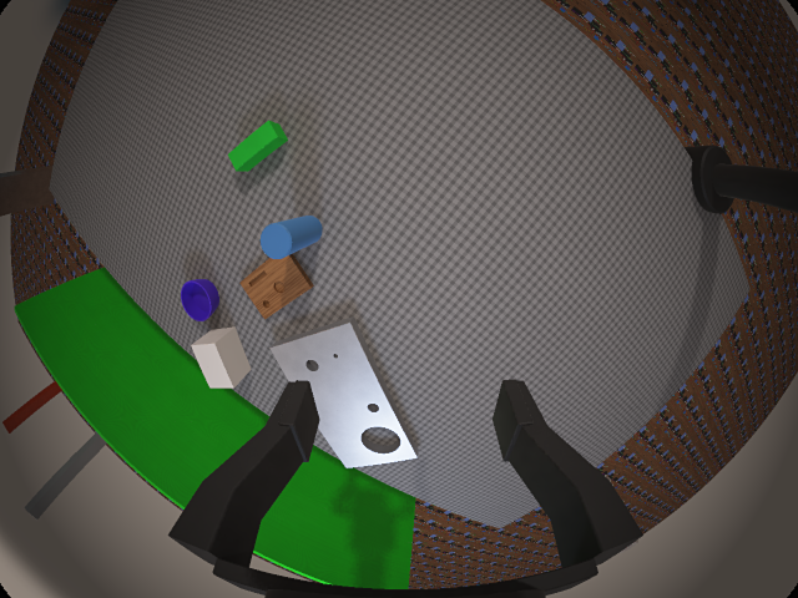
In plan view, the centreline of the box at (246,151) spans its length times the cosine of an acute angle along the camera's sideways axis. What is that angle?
29°.
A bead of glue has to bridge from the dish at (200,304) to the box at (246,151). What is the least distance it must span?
144 mm.
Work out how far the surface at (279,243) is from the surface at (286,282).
94 mm.
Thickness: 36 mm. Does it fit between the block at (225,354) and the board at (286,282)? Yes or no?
Yes.
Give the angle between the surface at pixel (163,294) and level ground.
0°.
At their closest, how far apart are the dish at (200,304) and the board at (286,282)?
43 mm.
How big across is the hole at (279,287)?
14 mm.
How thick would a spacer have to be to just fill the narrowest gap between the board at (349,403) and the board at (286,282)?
33 mm.
